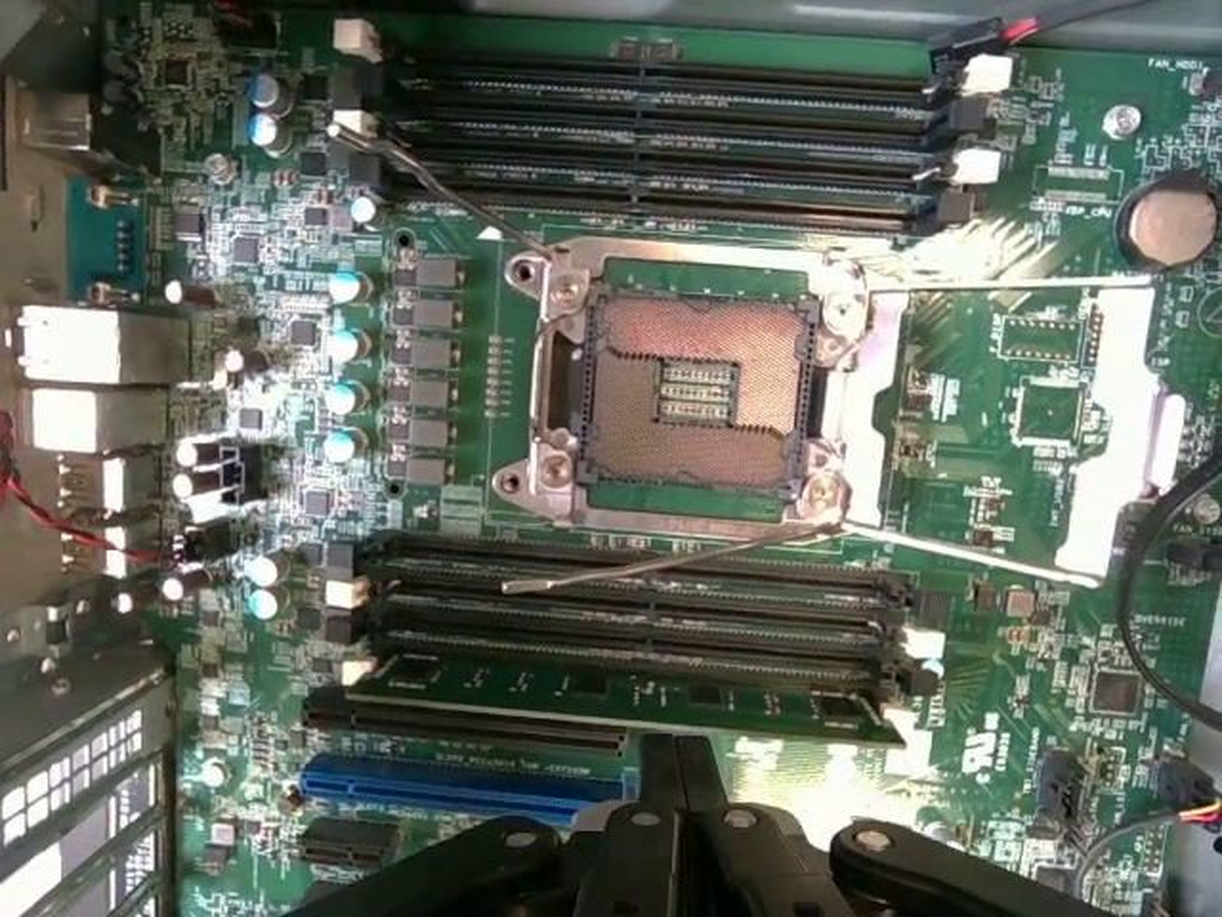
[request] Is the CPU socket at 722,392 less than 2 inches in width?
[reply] no
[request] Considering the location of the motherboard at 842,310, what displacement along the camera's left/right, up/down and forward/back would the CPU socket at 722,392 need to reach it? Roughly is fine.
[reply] right: 1 inch, up: 1 inch, back: 0 inches
